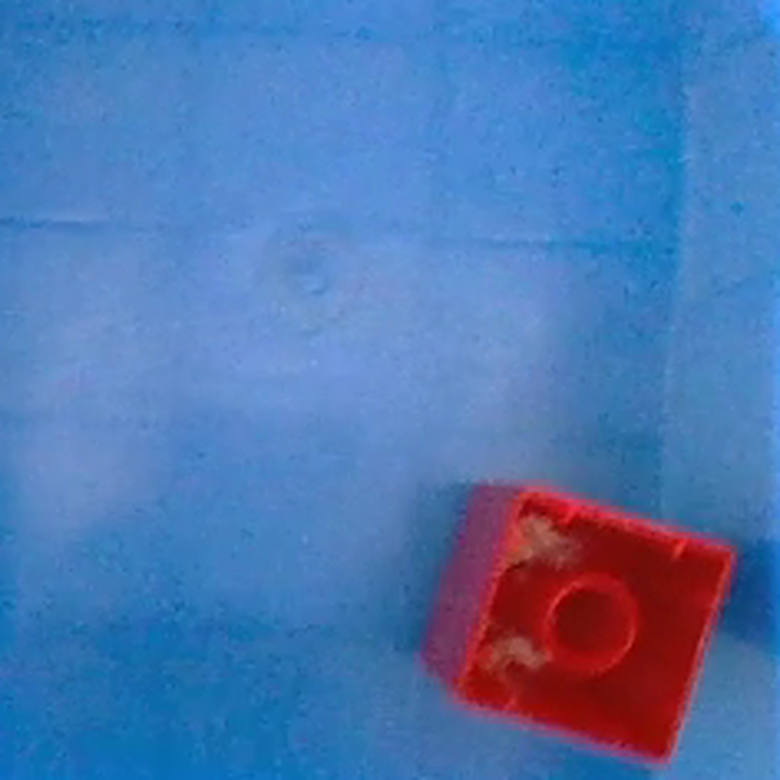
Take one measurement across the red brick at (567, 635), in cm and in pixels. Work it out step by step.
True size: about 3.2 cm
Endpoints: (537, 726), (609, 510)
Size in the image = sqrt((609 - 537)^2 + (726 - 510)^2) = 228 px
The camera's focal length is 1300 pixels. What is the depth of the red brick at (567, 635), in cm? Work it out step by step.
Depth = focal length * true size / size in the image = 1300 * 3.2 / 228 = 18.2 cm
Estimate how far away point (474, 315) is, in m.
0.22
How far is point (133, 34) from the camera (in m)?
0.22
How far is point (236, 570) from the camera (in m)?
0.22
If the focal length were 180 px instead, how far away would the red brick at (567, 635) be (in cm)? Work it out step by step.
Depth = focal length * true size / size in the image = 180 * 3.2 / 228 = 2.5 cm
